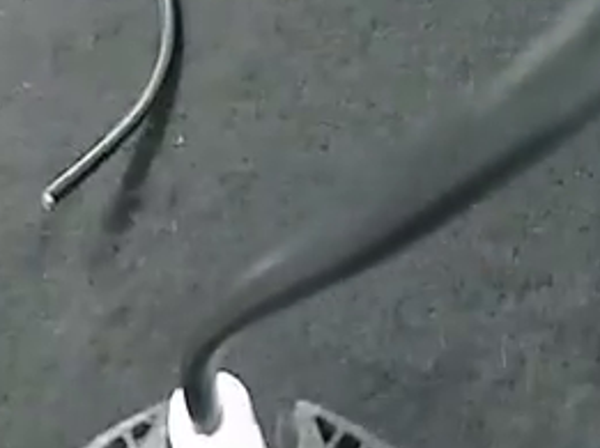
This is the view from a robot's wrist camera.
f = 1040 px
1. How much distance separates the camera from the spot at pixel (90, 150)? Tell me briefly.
About 23.1 centimetres.
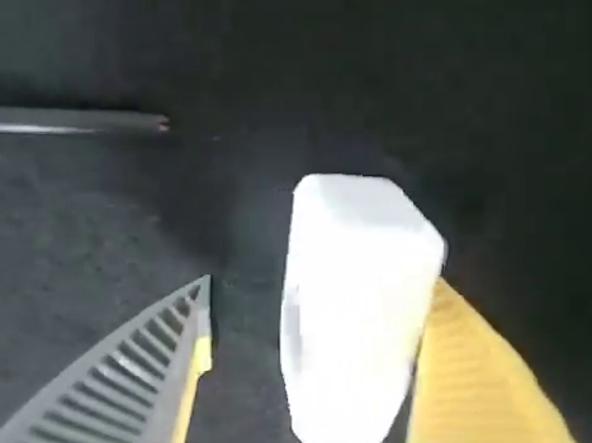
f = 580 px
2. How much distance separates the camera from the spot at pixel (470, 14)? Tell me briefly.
About 10.6 centimetres.
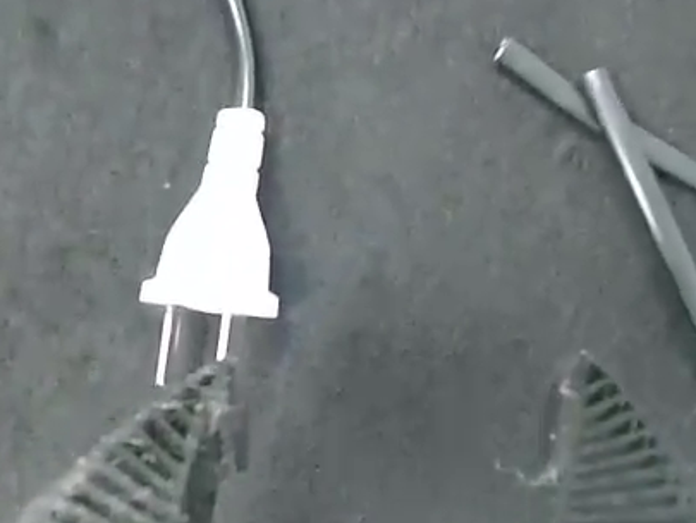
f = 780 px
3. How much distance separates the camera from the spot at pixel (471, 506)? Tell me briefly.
About 15.9 centimetres.
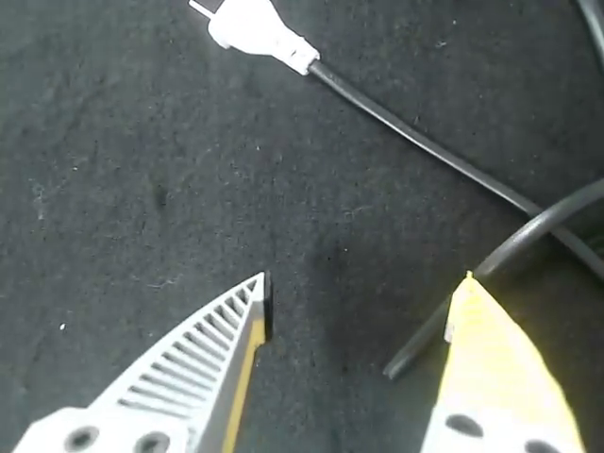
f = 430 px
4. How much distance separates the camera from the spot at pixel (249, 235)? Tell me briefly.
About 15.3 centimetres.
